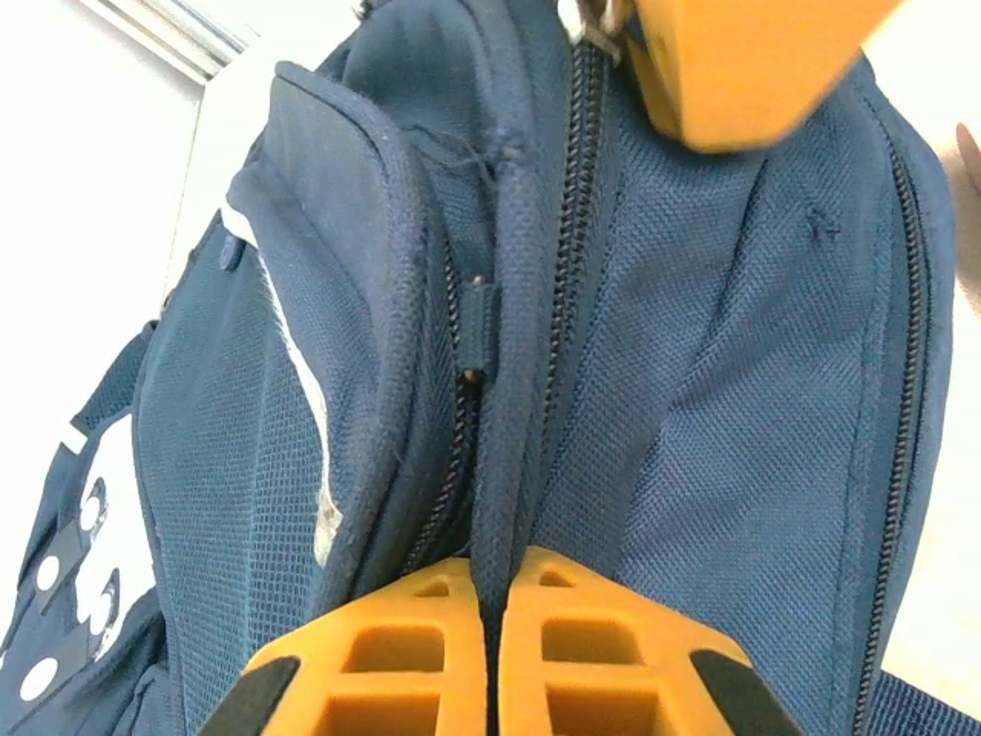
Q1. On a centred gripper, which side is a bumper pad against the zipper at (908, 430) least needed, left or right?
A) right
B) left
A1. B)

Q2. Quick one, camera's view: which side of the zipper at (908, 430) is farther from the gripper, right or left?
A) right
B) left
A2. A)

